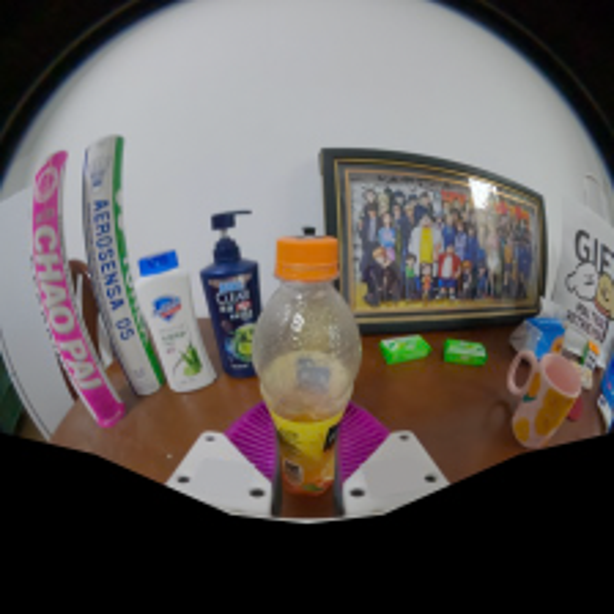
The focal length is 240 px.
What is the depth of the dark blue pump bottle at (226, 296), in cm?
31.7
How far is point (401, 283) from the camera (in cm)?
43.2
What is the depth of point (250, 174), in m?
0.45
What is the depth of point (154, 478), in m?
0.17
